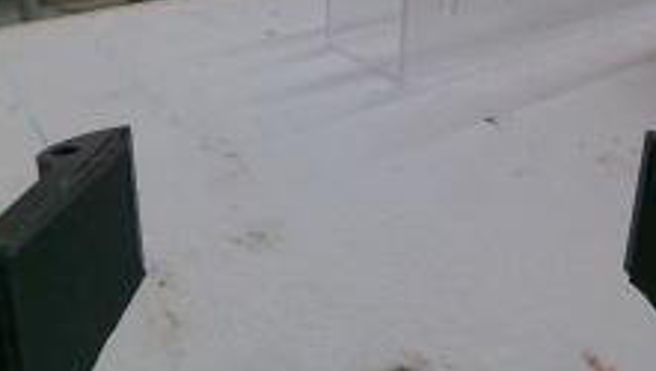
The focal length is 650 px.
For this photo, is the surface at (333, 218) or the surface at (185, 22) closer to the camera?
the surface at (333, 218)
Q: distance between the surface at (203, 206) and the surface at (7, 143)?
approx. 10.3 centimeters
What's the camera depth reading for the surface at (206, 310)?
approx. 19.0 centimeters
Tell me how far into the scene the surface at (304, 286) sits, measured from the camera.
approx. 19.9 centimeters
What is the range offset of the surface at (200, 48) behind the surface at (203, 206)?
approx. 12.7 centimeters
